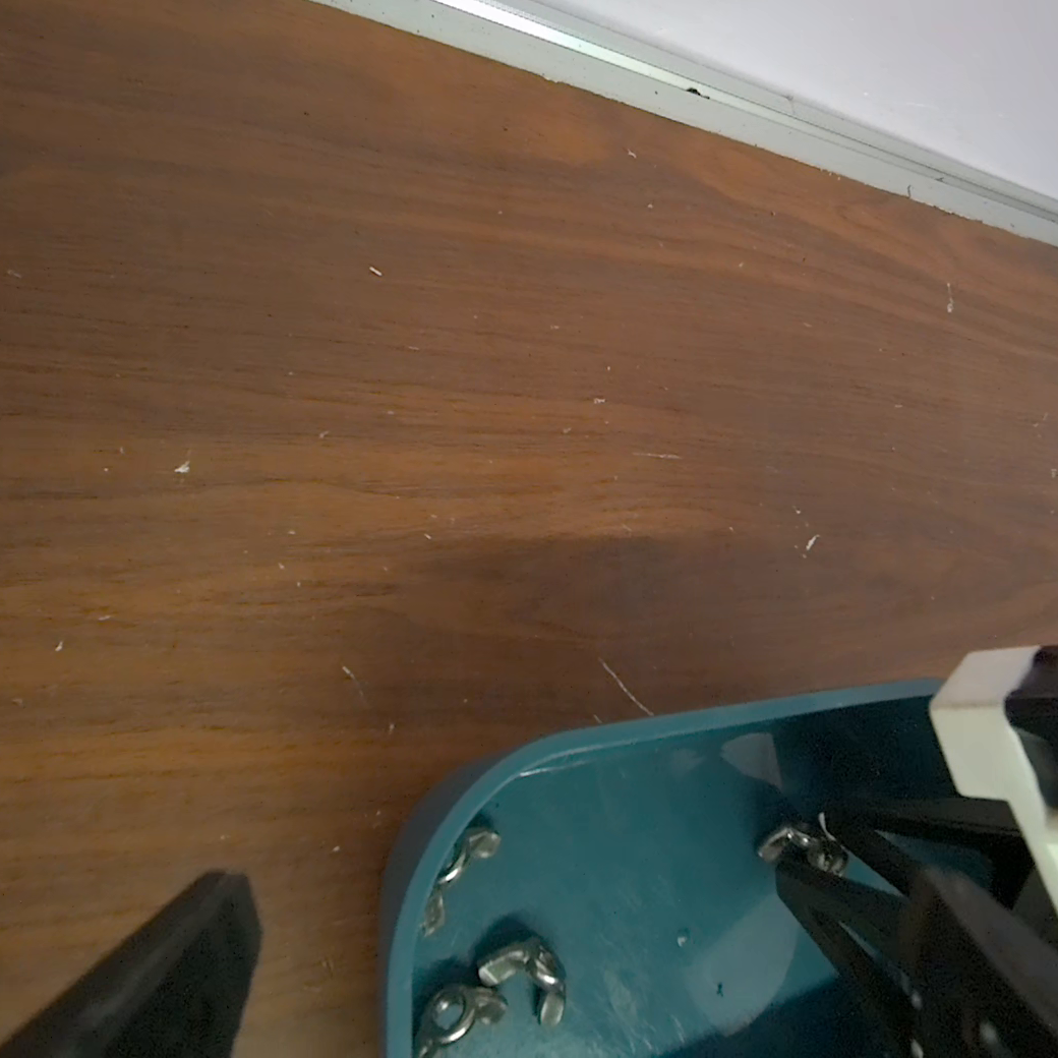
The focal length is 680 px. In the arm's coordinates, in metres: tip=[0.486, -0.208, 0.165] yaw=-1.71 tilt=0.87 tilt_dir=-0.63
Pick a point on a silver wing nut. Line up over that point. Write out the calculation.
Silver wing nut: pixel (800, 847)
Where the gripper would land: (352, 785)
Error right in the picture ≈ 0.179 m
Error up in the picture ≈ -0.031 m
Picture right, in the arm's axes = (cos(yaw), sin(yaw)) = (cos(-1.71), sin(-1.71)) = (-0.139, -0.990)
Picture up, in the arm's axes = (-sin(yaw), cos(yaw)) = (0.990, -0.139)
Move = error right · picture right + error up · picture up = 0.179 · (-0.139, -0.990) + (-0.031) · (0.990, -0.139) = (-0.056, -0.173) m
Goal = tip + move = (0.486, -0.208) + (-0.056, -0.173) = (0.430, -0.381) m
Length of the move = √((-0.056)² + (-0.173)²) = 0.182 m
Already lined up (within 0.02 m)? 0.182 ≥ 0.02, so no
